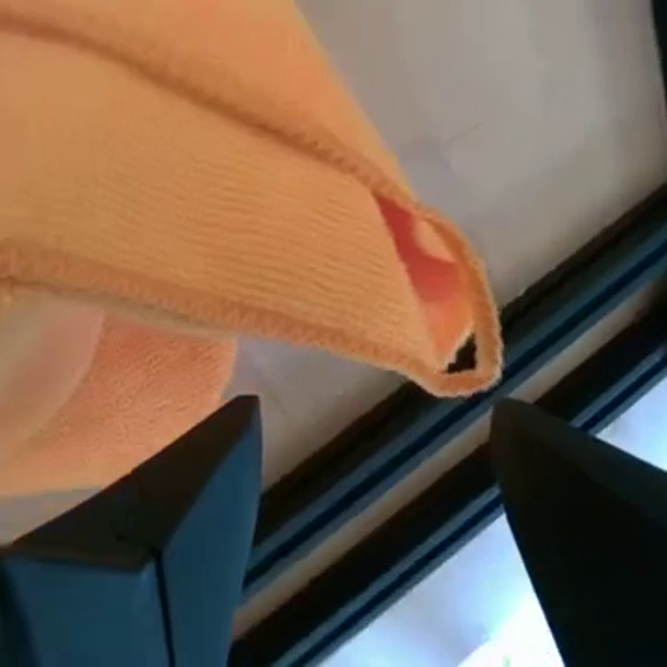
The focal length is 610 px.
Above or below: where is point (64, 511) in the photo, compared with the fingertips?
Point (64, 511) appears below the fingertips in the photo.
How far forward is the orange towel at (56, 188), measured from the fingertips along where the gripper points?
Estimated 0.9 centimetres.
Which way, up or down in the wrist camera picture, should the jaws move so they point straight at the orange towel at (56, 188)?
Shift up, then it points at the orange towel at (56, 188).
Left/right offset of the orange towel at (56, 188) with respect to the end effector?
Around 5.4 centimetres to the left.
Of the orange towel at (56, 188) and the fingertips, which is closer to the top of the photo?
The orange towel at (56, 188) is nearer the top of the photo than the fingertips.
